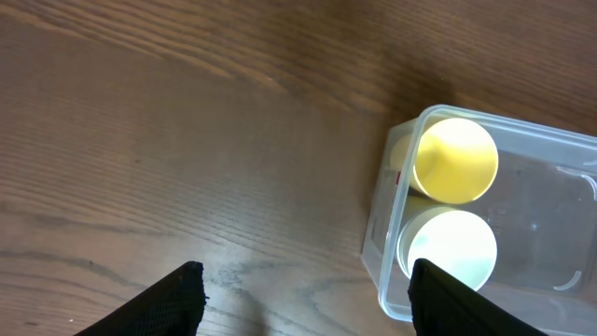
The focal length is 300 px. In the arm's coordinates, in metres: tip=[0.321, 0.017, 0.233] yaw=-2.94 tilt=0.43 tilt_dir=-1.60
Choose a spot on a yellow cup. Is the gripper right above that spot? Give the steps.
Yellow cup: at (454, 171)
Spot straight below the gripper: (276, 189)
Error right in the image ~ 0.182 m
Error up in the image ~ 0.024 m
Image right, in the arm's axes = (cos(yaw), sin(yaw)) = (cos(-2.94), sin(-2.94)) = (-0.980, -0.200)
Image up, in the arm's axes = (-sin(yaw), cos(yaw)) = (0.200, -0.980)
Move = error right * image right + error up * image up = 0.182 * (-0.980, -0.200) + 0.024 * (0.200, -0.980) = (-0.174, -0.060) m
New position = tip + move = (0.321, 0.017) + (-0.174, -0.060) = (0.147, -0.043) m
Distance to move = sqrt((-0.174)**2 + (-0.060)**2) = 0.184 m
Lined up (within 0.02 m)? 0.184 >= 0.02, so no
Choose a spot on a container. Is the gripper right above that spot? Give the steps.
Container: at (535, 206)
Spot straight below the gripper: (276, 189)
Error right in the image ~ 0.315 m
Error up in the image ~ -0.021 m
Image right, in the arm's axes = (cos(yaw), sin(yaw)) = (cos(-2.94), sin(-2.94)) = (-0.980, -0.200)
Image up, in the arm's axes = (-sin(yaw), cos(yaw)) = (0.200, -0.980)
Move = error right * image right + error up * image up = 0.315 * (-0.980, -0.200) + (-0.021) * (0.200, -0.980) = (-0.313, -0.042) m
New position = tip + move = (0.321, 0.017) + (-0.313, -0.042) = (0.008, -0.025) m
Distance to move = sqrt((-0.313)**2 + (-0.042)**2) = 0.316 m
Lined up (within 0.02 m)? 0.316 >= 0.02, so no
